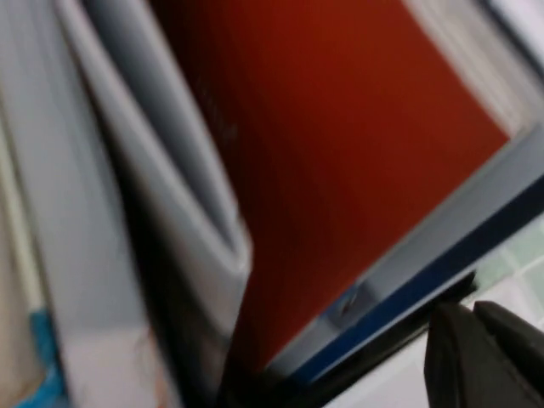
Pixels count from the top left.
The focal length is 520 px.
Could you estimate how far the spot at (x=430, y=366) is from the camera (mm)? Tell me briefly.
Roughly 114 mm from the viewpoint.
What's the range from the camera to the spot at (x=484, y=351) (mm)? Tell me briefly.
Roughly 90 mm.
How far off is the spot at (x=452, y=376) from whoever took this picture (mm)? Answer in a sentence.
It's roughly 98 mm from the lens.
Tell me the distance between the camera and the spot at (x=441, y=338). Measure in mm. Answer in a sentence.
The depth is 106 mm.
The spot at (x=494, y=358) is how far from the camera (mm)? Tell me briefly.
Estimated at 87 mm.
Say the depth of the spot at (x=478, y=335). Measure in mm. Tell me briefly.
Around 96 mm.
